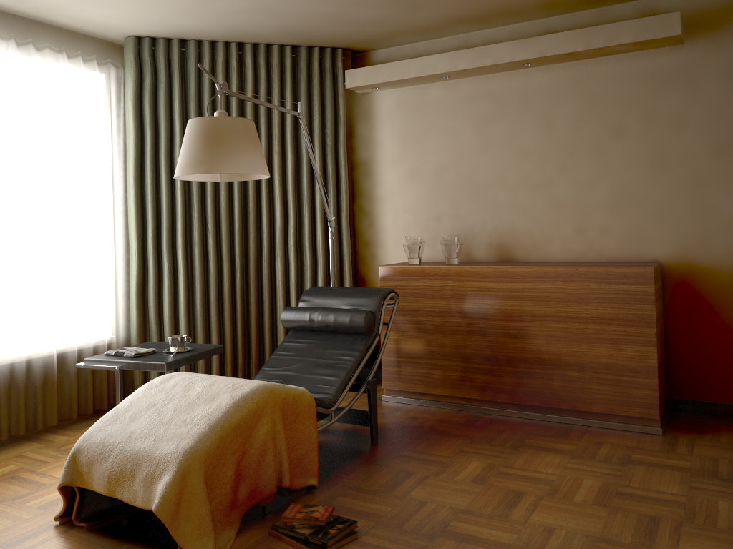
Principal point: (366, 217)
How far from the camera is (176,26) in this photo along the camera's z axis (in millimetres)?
4036

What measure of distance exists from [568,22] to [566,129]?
2.22 ft

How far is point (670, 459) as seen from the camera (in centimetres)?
302

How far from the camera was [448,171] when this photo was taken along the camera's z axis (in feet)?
14.5

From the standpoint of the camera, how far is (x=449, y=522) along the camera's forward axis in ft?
8.00

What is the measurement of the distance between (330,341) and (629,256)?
188cm

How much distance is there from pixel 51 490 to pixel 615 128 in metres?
3.60

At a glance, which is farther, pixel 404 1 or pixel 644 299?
pixel 404 1

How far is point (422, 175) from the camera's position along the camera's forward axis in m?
4.52

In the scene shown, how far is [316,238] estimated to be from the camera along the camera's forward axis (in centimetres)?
453

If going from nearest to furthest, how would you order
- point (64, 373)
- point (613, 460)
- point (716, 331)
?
point (613, 460) < point (716, 331) < point (64, 373)

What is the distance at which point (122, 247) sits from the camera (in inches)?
167

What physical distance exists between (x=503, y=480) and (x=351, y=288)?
137 cm

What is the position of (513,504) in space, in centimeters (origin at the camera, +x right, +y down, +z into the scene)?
(60, 117, 258)

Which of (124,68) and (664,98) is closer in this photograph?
(664,98)

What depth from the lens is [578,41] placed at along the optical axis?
376 centimetres

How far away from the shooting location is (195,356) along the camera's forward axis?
331 centimetres

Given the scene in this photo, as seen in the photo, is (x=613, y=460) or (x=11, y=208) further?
(x=11, y=208)

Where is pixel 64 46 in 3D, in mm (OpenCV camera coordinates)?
(-1910, -1088, 4002)

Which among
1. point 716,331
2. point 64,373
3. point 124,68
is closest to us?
point 716,331

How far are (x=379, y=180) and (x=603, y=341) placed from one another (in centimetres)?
196

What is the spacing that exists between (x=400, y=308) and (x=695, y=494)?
77.2 inches

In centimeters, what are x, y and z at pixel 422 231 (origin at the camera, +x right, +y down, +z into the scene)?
(40, 10, 452)
